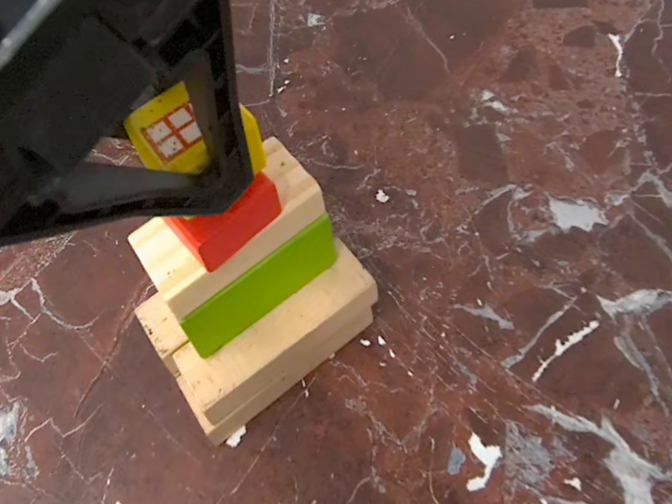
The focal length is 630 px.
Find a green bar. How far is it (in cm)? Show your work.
Pixel: (299, 259)
Endpoints: (191, 341), (333, 236)
Size in pixels = √((333 - 191)² + (341 - 236)²) = 177 px
Actual size ≈ 6.0 cm
Distance = focal length · actual size / size in pixels = 630 · 6.0 / 177 = 21.4 cm
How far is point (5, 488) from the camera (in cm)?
24.5
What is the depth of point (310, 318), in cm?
22.7
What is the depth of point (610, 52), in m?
0.30
